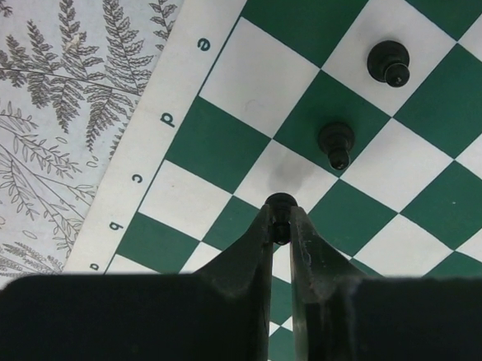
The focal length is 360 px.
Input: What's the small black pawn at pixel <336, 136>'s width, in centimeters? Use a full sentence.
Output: The breadth of the small black pawn at pixel <336, 136> is about 1.4 centimeters.
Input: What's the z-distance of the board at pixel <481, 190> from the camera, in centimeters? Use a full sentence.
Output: The estimated depth of the board at pixel <481, 190> from the camera is 16.7 centimeters.
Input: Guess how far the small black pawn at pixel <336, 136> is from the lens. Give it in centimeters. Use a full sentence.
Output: The distance from the camera to the small black pawn at pixel <336, 136> is 14.9 centimeters.
